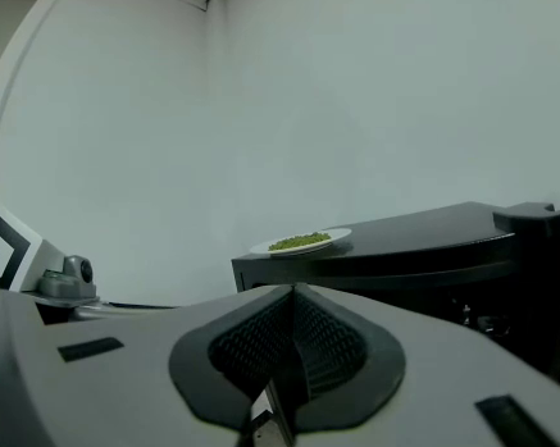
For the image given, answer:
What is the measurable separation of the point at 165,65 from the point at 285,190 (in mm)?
893

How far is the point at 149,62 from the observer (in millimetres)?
645

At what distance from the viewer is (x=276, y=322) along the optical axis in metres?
0.09

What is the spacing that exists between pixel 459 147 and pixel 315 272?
1.466 feet

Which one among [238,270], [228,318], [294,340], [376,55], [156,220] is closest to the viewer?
[228,318]

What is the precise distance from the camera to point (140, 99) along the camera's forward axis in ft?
2.11

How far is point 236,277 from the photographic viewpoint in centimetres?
29.8

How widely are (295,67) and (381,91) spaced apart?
33.7 centimetres

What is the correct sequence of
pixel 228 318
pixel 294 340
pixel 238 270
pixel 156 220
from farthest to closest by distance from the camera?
pixel 156 220, pixel 238 270, pixel 294 340, pixel 228 318

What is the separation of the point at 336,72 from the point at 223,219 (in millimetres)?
746

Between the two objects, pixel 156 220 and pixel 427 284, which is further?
pixel 156 220

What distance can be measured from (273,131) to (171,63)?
72.2 cm

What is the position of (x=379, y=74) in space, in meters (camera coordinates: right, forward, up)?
(0.274, 0.391, 0.399)

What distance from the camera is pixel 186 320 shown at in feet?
0.23

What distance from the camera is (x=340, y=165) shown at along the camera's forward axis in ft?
1.74

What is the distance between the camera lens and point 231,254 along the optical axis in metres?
0.89

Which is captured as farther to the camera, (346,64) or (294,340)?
(346,64)

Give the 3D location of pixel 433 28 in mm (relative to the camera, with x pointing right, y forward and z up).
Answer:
(403, 254, 491)

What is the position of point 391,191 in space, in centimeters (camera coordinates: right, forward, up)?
(29.0, 45.2, 7.6)

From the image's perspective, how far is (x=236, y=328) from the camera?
0.07 m

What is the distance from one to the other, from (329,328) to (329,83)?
0.64 meters

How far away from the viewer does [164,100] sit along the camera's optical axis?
71.5 cm
